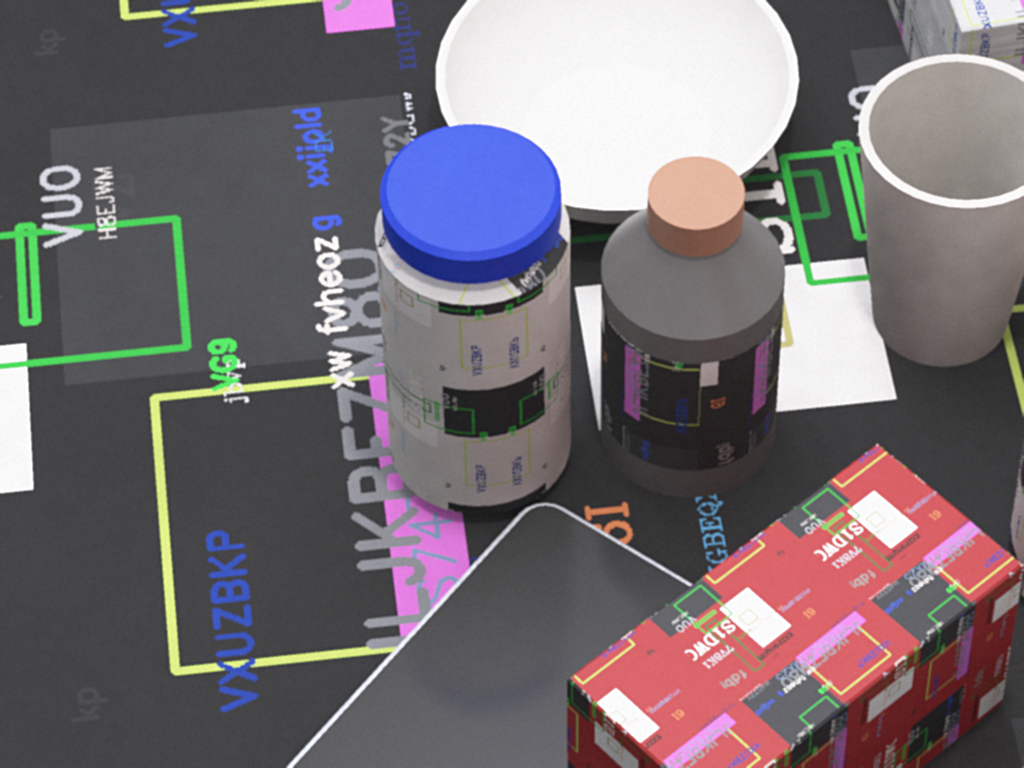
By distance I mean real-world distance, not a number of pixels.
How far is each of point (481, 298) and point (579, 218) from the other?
0.15 meters

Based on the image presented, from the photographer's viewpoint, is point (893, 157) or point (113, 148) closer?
point (893, 157)

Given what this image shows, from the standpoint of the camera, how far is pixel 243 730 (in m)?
1.17

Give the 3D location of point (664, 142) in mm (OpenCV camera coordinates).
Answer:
(54, -85, 1317)

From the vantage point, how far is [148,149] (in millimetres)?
1324

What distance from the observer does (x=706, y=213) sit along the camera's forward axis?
3.756ft

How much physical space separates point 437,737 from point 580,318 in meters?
0.18

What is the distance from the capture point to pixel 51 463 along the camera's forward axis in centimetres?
123.9

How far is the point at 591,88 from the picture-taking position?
133.4cm

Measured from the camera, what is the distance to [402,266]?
113.7cm

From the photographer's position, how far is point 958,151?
1.25 meters

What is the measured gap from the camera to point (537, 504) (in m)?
1.22

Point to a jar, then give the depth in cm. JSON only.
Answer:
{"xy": [475, 317], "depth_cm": 113.6}

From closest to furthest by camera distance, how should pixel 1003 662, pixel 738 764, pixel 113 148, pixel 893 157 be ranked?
pixel 738 764 < pixel 1003 662 < pixel 893 157 < pixel 113 148

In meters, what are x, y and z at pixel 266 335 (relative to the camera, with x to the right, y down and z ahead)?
(-0.084, -0.017, 1.271)

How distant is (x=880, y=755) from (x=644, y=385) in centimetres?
14.4

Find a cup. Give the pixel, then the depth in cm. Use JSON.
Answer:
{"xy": [935, 243], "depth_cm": 119.8}

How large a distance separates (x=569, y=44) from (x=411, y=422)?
0.678 ft

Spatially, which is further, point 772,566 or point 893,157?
point 893,157
